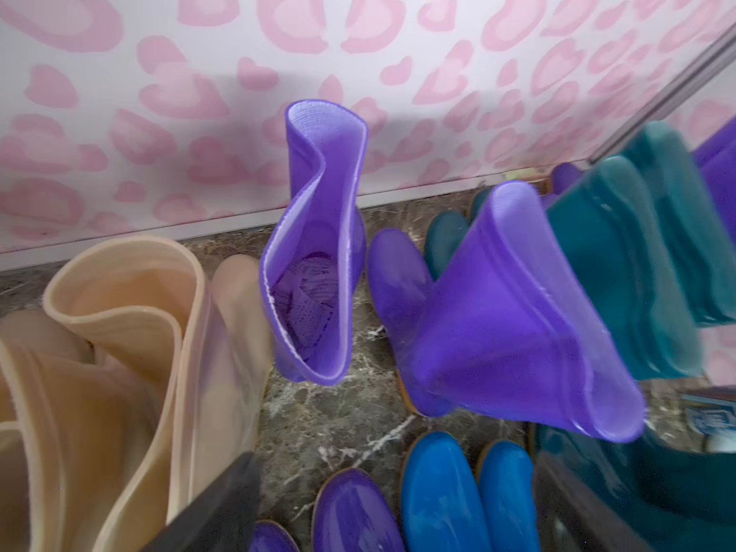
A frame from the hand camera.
Question: how far sideways is the purple rain boot @ [498, 336] from the tool tip
Reply in plain English.
Answer: 7.7 cm to the right, roughly.

